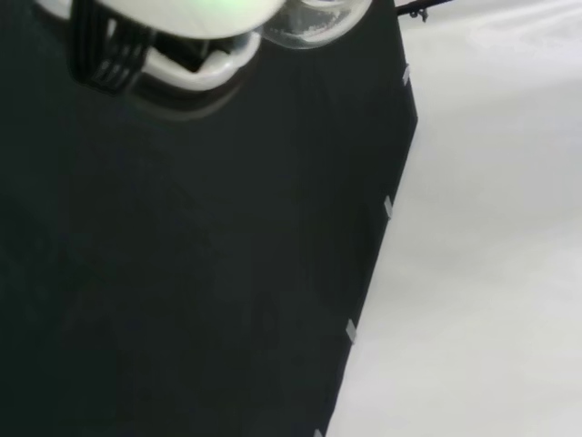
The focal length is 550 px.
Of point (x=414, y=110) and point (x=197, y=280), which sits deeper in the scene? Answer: point (x=414, y=110)
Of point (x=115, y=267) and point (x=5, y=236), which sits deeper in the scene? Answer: point (x=115, y=267)
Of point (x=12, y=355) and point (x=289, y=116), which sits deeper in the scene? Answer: point (x=289, y=116)
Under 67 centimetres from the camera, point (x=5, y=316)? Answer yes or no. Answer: yes
